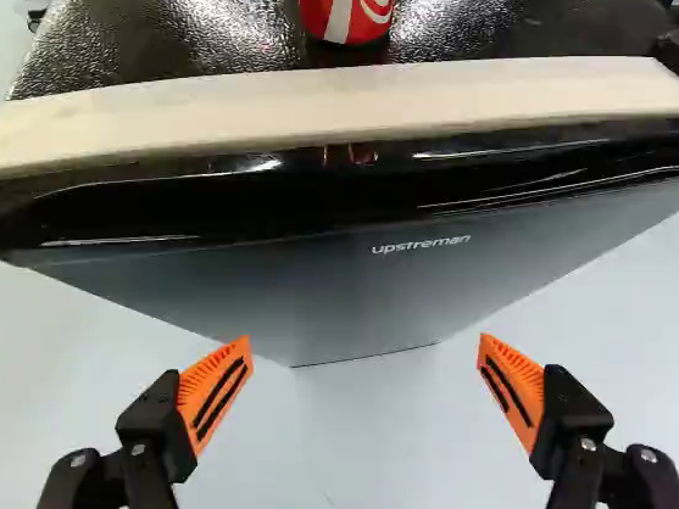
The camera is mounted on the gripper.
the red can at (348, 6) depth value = 168 millimetres
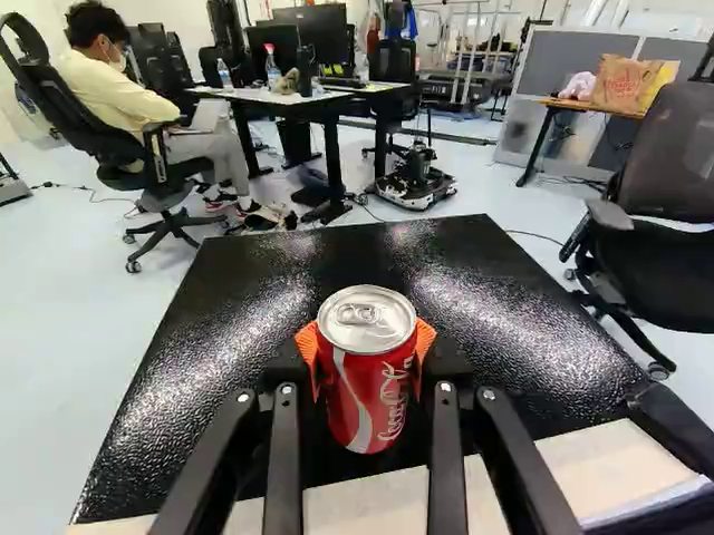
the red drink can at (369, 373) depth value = 134 millimetres
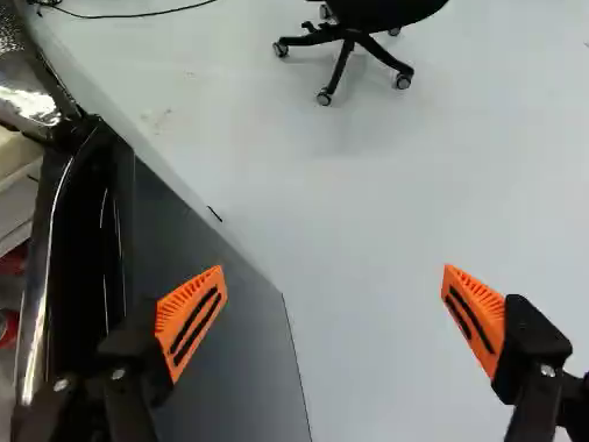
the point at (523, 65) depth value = 1207 millimetres
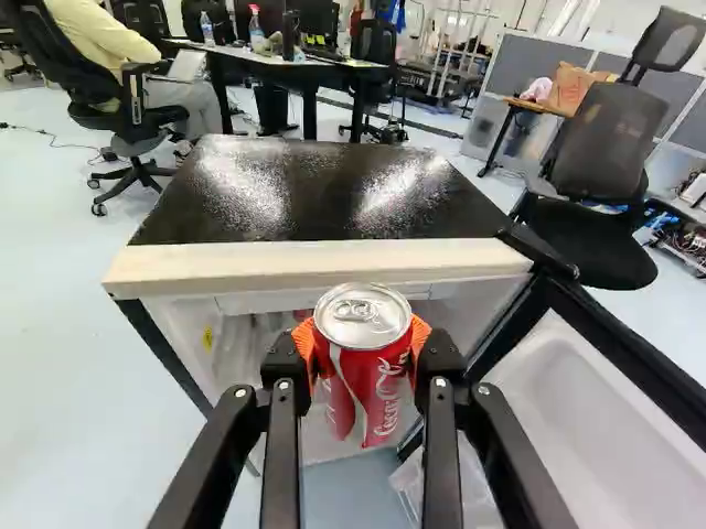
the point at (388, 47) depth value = 2325 millimetres
